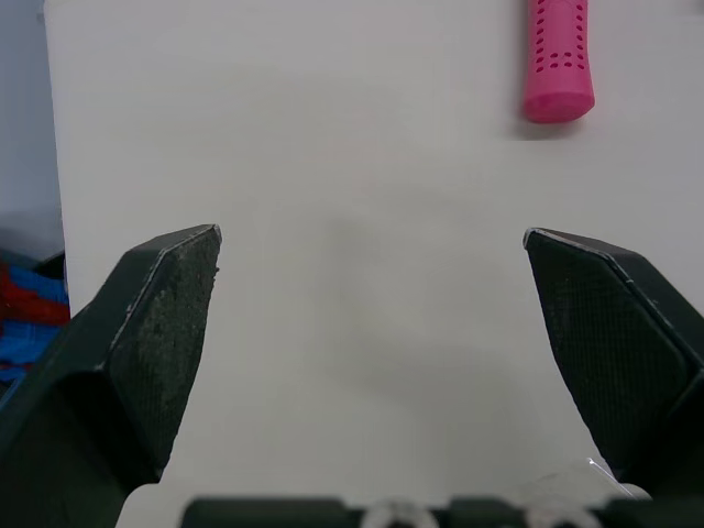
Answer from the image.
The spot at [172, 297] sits 70 mm from the camera.
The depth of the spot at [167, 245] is 74 mm.
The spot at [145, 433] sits 62 mm from the camera.
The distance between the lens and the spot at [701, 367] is 54 mm.
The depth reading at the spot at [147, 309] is 62 mm.
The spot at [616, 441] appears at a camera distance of 67 mm.
